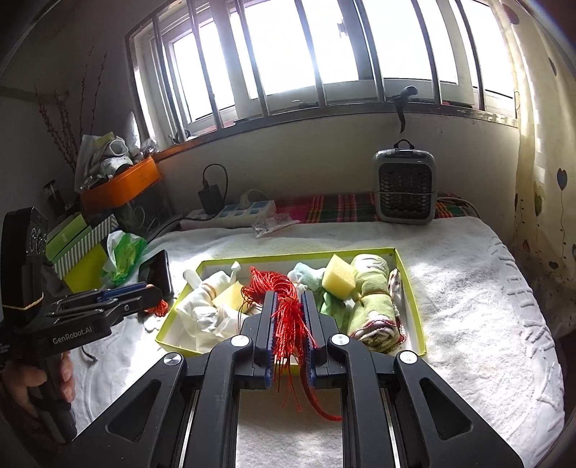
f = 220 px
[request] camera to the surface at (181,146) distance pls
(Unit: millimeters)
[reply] About 572 millimetres
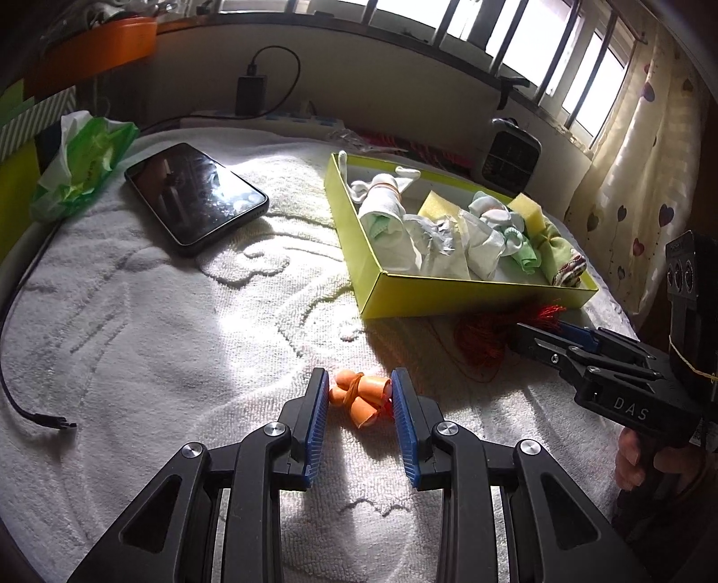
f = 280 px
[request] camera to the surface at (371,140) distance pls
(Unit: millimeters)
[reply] About 421 millimetres
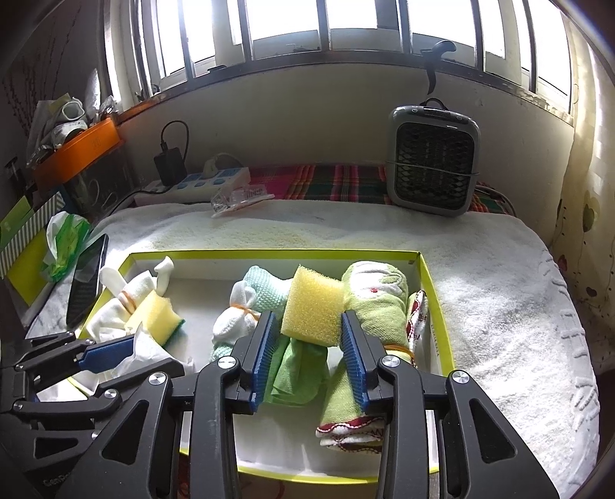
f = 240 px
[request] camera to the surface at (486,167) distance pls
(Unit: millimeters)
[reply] About 328 millimetres
